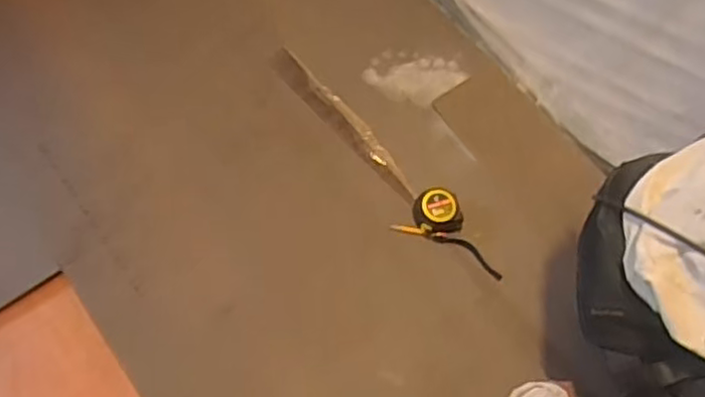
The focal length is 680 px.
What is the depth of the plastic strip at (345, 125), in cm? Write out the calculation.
Edge pixels: (275, 53), (416, 195)
Physical size ≈ 31.7 cm
Size in the image = √((416 - 275)² + (195 - 53)²) = 200 px
Depth = focal length · physical size / size in the image = 680 · 31.7 / 200 = 107.8 cm
